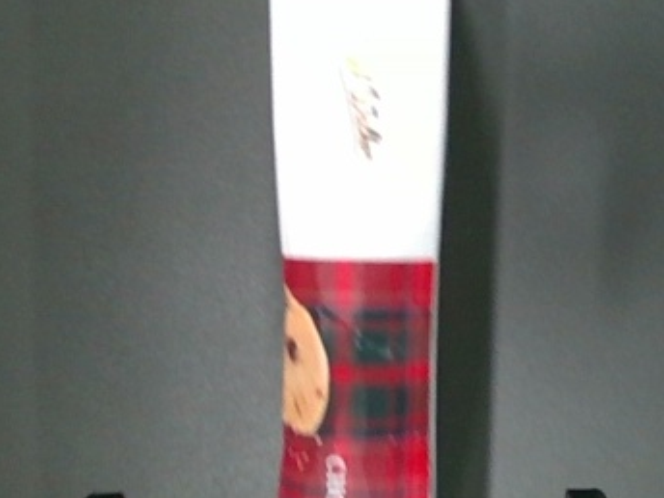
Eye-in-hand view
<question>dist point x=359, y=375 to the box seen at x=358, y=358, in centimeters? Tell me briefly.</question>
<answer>roughly 0.4 cm</answer>
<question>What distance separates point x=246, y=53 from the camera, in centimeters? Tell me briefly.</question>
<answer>Roughly 25.9 cm.</answer>
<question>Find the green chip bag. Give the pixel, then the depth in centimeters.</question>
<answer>I don't see a green chip bag.</answer>
